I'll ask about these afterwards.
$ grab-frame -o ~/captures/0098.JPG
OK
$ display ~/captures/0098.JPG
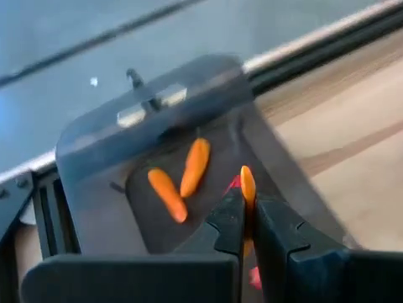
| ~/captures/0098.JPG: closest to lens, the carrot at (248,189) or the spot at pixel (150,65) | carrot at (248,189) |
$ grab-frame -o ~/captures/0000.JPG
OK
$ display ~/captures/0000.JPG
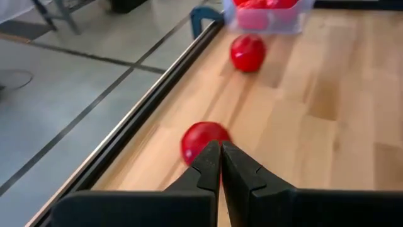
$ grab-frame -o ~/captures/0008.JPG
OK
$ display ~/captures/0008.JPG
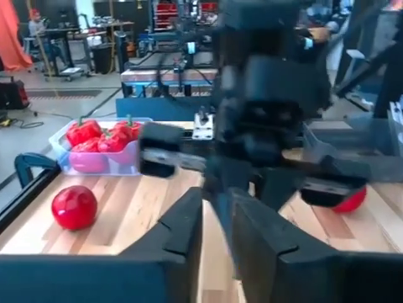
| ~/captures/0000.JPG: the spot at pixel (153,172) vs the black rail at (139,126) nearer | spot at pixel (153,172) |
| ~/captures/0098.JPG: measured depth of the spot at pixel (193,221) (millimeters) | 228 |
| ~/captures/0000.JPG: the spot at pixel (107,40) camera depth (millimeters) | 2564 |
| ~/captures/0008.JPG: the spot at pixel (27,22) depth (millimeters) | 4480 |
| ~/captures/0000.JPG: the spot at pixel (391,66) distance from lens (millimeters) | 344 |
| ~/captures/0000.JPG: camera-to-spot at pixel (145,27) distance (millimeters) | 2665 |
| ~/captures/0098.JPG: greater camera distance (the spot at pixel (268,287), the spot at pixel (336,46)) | spot at pixel (336,46) |
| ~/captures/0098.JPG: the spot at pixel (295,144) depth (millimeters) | 242 |
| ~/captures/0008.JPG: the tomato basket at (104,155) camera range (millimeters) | 530 |
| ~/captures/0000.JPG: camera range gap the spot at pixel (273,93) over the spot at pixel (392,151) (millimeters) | 95 |
